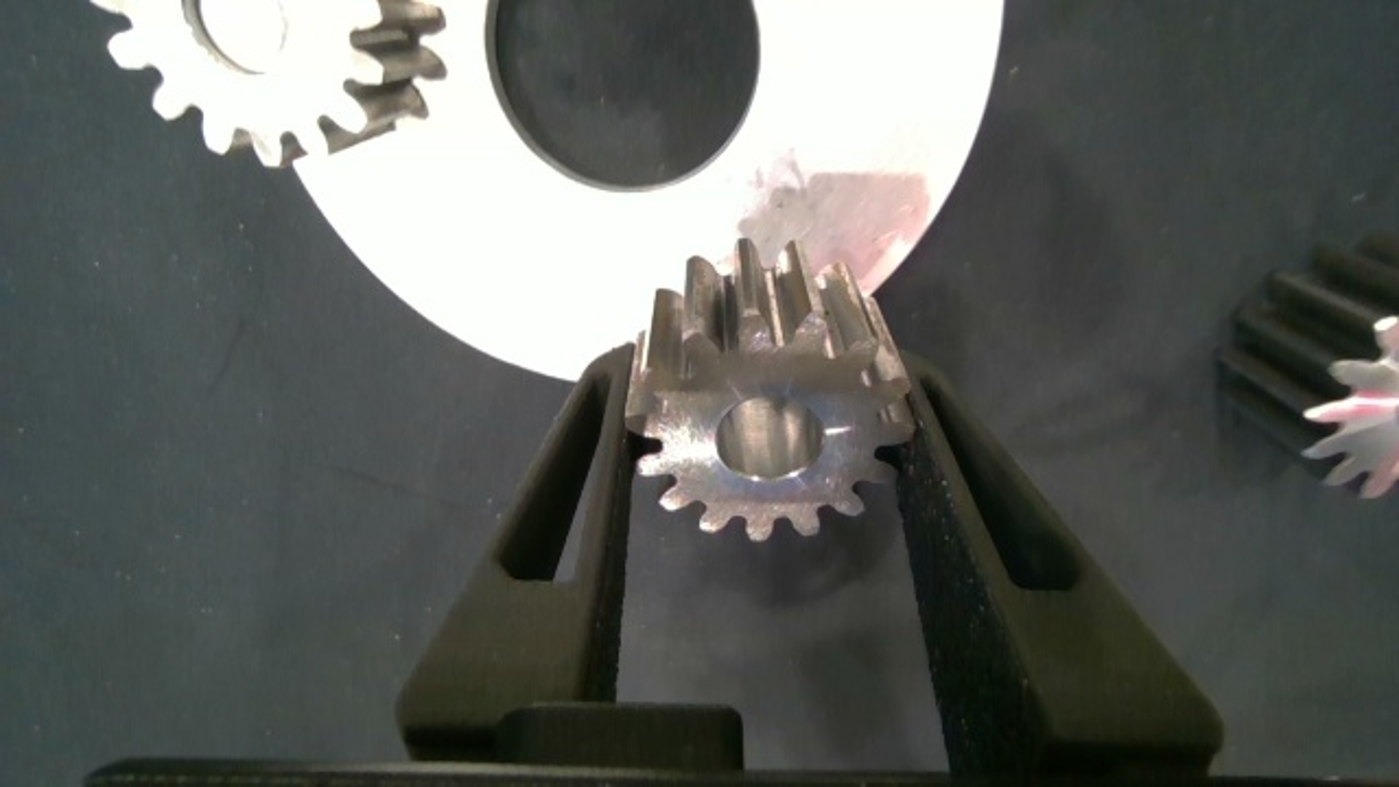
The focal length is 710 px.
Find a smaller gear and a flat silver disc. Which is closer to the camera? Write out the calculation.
Smaller gear: at (761, 438), depth: about 11.2 cm
Flat silver disc: at (941, 110), depth: about 13.6 cm
Comparison: 11.2 < 13.6
Closer: smaller gear
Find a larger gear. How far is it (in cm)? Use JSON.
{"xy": [1356, 374], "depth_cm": 13.8}
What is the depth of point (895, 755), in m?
0.237
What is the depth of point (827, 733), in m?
0.232
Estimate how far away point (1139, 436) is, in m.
0.180
